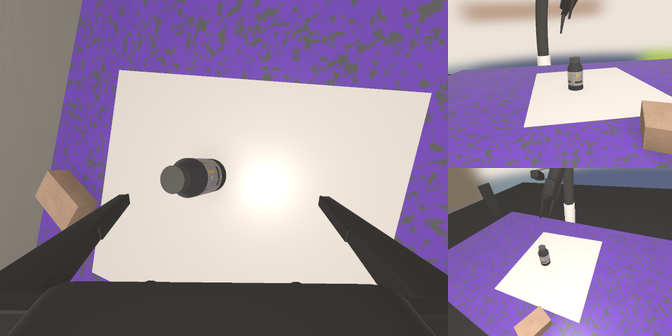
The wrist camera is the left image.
The z-distance from the camera to the bottle at pixel (194, 177) is 10.5 in.
Measured from the camera, the spot at (145, 83) is 15.1 in away.
The picture puts the spot at (97, 64) at a depth of 16.6 in.
The distance from the camera to the box at pixel (64, 198) exceeds that to the spot at (321, 241) by 4.4 in.
Going straight from the spot at (145, 83) to the box at pixel (64, 198) covers 9.0 in.
In camera coordinates, the spot at (205, 273) has a depth of 13.8 in.
